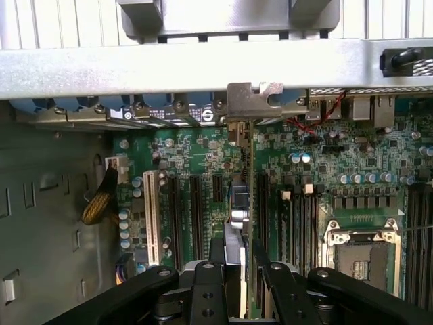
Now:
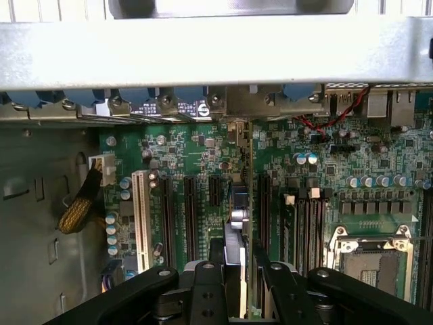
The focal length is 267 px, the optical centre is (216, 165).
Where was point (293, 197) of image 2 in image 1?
[289, 192]
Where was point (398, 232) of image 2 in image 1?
[387, 225]
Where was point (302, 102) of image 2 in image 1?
[291, 105]
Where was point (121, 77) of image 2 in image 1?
[152, 85]
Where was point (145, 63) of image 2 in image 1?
[170, 75]
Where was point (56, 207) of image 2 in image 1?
[78, 201]
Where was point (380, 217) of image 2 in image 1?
[369, 211]
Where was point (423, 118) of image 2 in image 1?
[405, 120]
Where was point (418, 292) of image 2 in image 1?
[407, 282]
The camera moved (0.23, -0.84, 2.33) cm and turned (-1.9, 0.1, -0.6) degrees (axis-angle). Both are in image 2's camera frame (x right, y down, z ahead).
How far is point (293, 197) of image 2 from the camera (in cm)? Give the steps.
Same point in image 1: (289, 192)
Lens distortion: small
With the camera's turn undone = (289, 192) rotated by (1.9, -0.1, 0.6) degrees = (288, 184)
Shift in y = 184 - 197 = -13 px
Pixels from centre = 184 - 165 = 19 px
Depth = (focal length * move down - pixels from centre * move ahead) / shift = (267 * (-0.84) - 19 * 2.33) / (-13) = (-224.28 - 44.27) / (-13) = -268.55 / (-13) = 20.7 cm
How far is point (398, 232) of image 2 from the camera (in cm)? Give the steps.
Same point in image 1: (387, 225)
Lens distortion: small
With the camera's turn undone = (387, 225) rotated by (1.9, -0.1, 0.6) degrees = (385, 217)
Shift in y = 217 - 232 = -15 px
Pixels from centre = 217 - 165 = 52 px
Depth = (focal length * move down - pixels from centre * move ahead) / shift = (267 * (-0.84) - 52 * 2.33) / (-15) = (-224.28 - 121.16) / (-15) = -345.44 / (-15) = 23.0 cm
